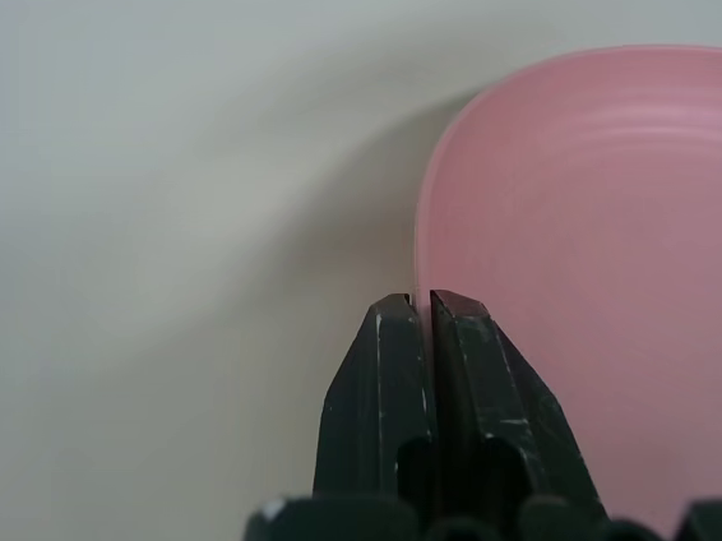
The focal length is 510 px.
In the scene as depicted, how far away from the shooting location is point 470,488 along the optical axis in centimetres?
6.5

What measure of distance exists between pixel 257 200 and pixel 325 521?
0.371ft

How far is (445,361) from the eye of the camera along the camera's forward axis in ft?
0.246

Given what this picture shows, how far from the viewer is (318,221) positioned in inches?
5.80

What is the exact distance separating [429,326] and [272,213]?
0.076 metres

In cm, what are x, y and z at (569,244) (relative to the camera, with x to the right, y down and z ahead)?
(5.7, -0.7, 13.6)

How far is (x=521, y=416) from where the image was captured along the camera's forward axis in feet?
0.212

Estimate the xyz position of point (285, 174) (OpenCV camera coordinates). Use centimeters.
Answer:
(-2.3, -2.9, 15.3)

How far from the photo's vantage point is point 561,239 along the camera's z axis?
5.36 inches

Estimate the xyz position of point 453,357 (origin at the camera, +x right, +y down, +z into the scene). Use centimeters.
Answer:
(1.3, 1.3, 7.3)

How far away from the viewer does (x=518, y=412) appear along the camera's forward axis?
65 millimetres

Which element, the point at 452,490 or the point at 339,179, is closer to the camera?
the point at 452,490

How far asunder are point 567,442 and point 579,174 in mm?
104

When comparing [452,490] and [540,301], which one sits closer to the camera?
[452,490]

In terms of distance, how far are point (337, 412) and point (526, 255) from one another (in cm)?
8.2

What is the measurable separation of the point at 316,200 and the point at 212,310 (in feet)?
0.143

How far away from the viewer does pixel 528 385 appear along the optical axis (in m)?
0.070

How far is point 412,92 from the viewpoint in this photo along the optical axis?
0.165 m

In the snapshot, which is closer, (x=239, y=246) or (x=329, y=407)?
(x=329, y=407)

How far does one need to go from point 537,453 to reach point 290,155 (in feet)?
0.392

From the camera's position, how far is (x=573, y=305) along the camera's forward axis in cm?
12.8
